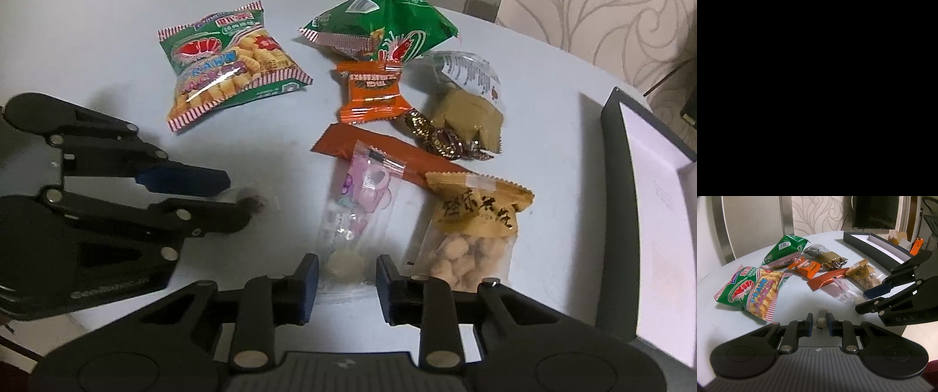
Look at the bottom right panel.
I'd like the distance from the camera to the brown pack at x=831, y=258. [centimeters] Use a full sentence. The brown pack at x=831, y=258 appears at a camera distance of 27 centimeters.
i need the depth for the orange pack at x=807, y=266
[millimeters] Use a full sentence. The z-distance from the camera to the orange pack at x=807, y=266 is 244 millimeters.
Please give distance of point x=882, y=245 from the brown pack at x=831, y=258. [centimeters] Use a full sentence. Point x=882, y=245 and the brown pack at x=831, y=258 are 32 centimeters apart.
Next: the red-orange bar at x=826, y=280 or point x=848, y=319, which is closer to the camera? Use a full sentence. Of the two, the red-orange bar at x=826, y=280 and point x=848, y=319, the one nearest the camera is point x=848, y=319.
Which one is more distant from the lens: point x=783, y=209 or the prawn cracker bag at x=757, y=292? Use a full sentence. Ranking point x=783, y=209 and the prawn cracker bag at x=757, y=292 by depth, the farther comes out as point x=783, y=209.
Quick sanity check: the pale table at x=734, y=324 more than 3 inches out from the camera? yes
